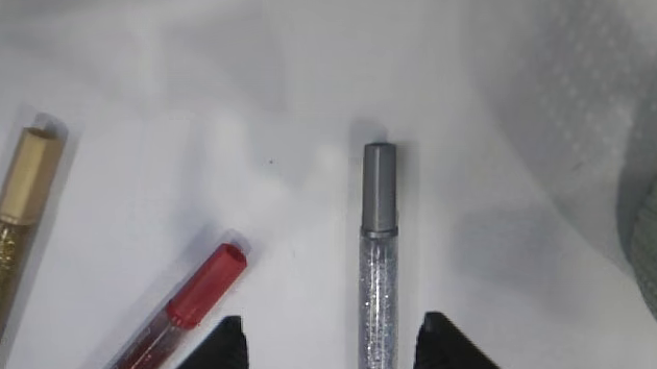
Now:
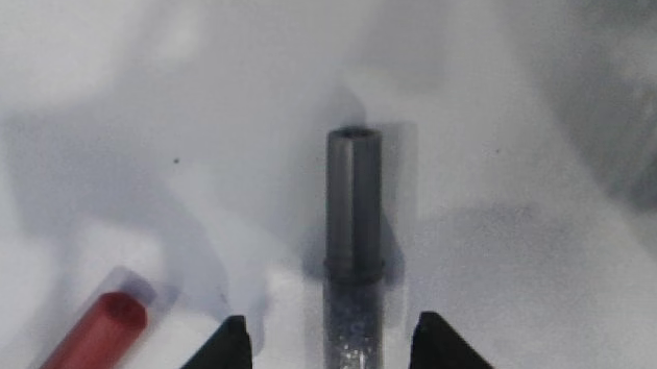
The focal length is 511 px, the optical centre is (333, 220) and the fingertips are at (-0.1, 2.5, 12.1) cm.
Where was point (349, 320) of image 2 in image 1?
[376, 261]
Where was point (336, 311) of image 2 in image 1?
[367, 256]
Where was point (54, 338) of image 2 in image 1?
[193, 269]
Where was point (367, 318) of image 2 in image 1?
[388, 261]
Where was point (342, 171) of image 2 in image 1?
[373, 166]
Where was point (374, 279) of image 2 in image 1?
[392, 235]
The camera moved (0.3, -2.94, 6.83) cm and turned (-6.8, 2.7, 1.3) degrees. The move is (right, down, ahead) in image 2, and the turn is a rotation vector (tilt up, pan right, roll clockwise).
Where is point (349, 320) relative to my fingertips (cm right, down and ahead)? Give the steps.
Same point in image 1: (376, 261)
Lens distortion: small
Without the rotation = (376, 261) rotated by (6.8, -2.7, -1.3) degrees = (352, 200)
Disparity in y = 200 - 320 = -120 px
Pixels from centre = 200 - 220 = -20 px
Depth = (focal length · move down - pixels from centre · move ahead) / disparity = (511 · (-2.94) - (-20) · 6.83) / (-120) = (-1502.34 - (-136.6)) / (-120) = -1365.74 / (-120) = 11.4 cm
Right of the camera = (x - centre x) · depth / focal length = (349 - 333) · 11.4 / 511 = 0.4 cm
Down from the camera = (y - centre y) · depth / focal length = (320 - 220) · 11.4 / 511 = 2.2 cm
Offset = (right, down, depth) - fingertips = (0.4, 2.2, 11.4) - (-0.1, 2.5, 12.1) = (0.5, -0.3, -0.7) cm
If I closed now, would that point be between the fingertips? yes
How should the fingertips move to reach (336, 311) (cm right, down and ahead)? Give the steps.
Same point in image 1: (367, 256)
Lens distortion: small
Without the rotation = (367, 256) rotated by (6.8, -2.7, -1.3) degrees = (343, 195)
Disparity in y = 195 - 311 = -116 px
Pixels from centre = 195 - 220 = -25 px
Depth = (focal length · move down - pixels from centre · move ahead) / disparity = (511 · (-2.94) - (-25) · 6.83) / (-116) = (-1502.34 - (-170.75)) / (-116) = -1331.59 / (-116) = 11.5 cm
Right of the camera = (x - centre x) · depth / focal length = (336 - 333) · 11.5 / 511 = 0.1 cm
Down from the camera = (y - centre y) · depth / focal length = (311 - 220) · 11.5 / 511 = 2.0 cm
Offset = (right, down, depth) - fingertips = (0.1, 2.0, 11.5) - (-0.1, 2.5, 12.1) = (0.2, -0.5, -0.6) cm
If I closed now, would that point be between the fingertips? yes
